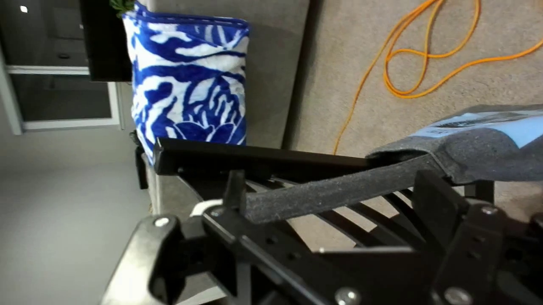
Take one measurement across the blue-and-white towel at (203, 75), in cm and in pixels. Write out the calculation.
True size ≈ 43.5 cm
Edges: (132, 82), (244, 71)
Size in pixels = √((244 - 132)² + (82 - 71)²) = 113 px
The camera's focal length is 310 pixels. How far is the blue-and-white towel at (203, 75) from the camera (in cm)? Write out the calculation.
Depth = focal length · true size / size in pixels = 310 · 43.5 / 113 = 119.3 cm
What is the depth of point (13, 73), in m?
3.764
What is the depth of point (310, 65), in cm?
157.8
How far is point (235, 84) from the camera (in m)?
1.212
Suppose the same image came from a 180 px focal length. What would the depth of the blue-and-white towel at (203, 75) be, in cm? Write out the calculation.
Depth = focal length · true size / size in pixels = 180 · 43.5 / 113 = 69.3 cm
